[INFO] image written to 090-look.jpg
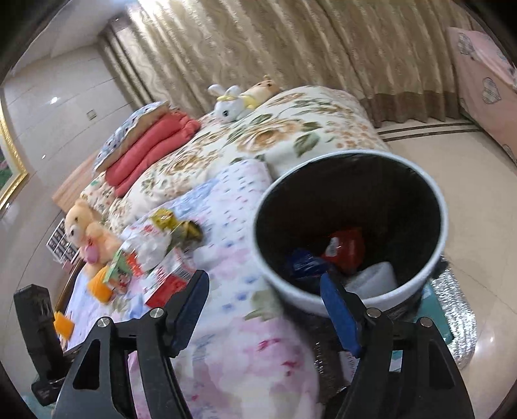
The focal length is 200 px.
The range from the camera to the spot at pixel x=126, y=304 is 0.273 m.
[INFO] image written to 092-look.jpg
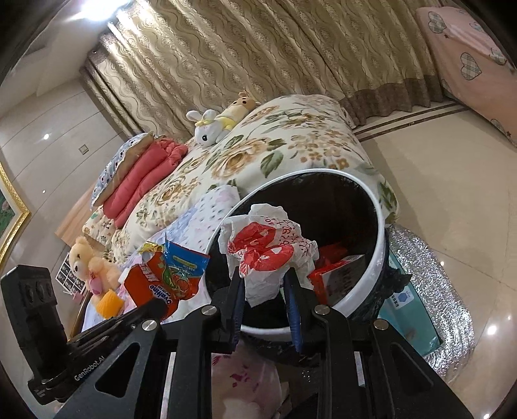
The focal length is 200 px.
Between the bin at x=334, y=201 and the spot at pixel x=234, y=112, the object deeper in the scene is the spot at pixel x=234, y=112.
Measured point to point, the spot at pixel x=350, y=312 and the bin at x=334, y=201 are 0.154 m apart.
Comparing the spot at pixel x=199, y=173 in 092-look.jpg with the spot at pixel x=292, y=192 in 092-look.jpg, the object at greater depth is the spot at pixel x=199, y=173 in 092-look.jpg.
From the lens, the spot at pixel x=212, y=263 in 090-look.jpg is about 0.248 m away.
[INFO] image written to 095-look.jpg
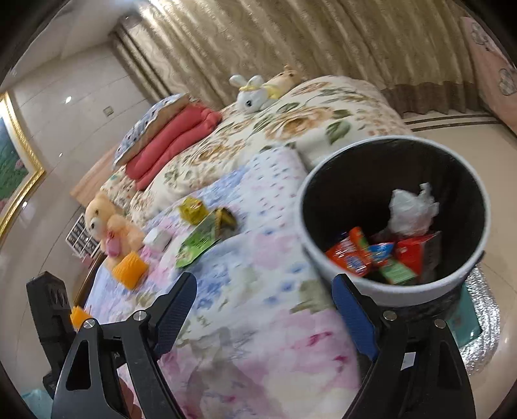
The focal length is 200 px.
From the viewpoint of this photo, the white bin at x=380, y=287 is 0.105 m away.
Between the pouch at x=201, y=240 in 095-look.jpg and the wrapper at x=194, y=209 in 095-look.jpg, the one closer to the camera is the pouch.
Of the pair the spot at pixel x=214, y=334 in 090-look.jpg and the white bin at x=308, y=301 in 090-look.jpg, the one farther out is the spot at pixel x=214, y=334 in 090-look.jpg.
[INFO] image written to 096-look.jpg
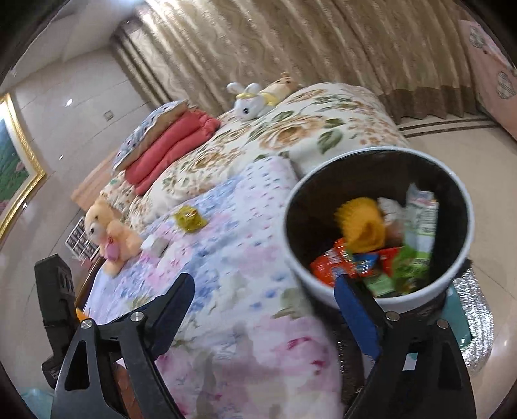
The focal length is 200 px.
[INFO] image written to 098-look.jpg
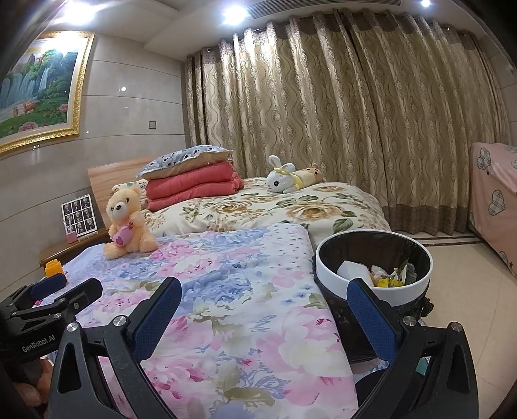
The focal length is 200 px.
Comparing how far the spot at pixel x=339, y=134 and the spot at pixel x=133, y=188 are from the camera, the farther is the spot at pixel x=339, y=134.
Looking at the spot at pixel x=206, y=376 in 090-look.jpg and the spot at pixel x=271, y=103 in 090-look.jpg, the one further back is the spot at pixel x=271, y=103 in 090-look.jpg.
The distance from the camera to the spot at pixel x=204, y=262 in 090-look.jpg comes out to 0.255 m.
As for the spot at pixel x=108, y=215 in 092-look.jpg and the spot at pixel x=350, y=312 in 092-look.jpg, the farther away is the spot at pixel x=108, y=215 in 092-look.jpg.
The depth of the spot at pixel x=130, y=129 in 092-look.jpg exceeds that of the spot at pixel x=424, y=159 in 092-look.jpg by 0.773 m.
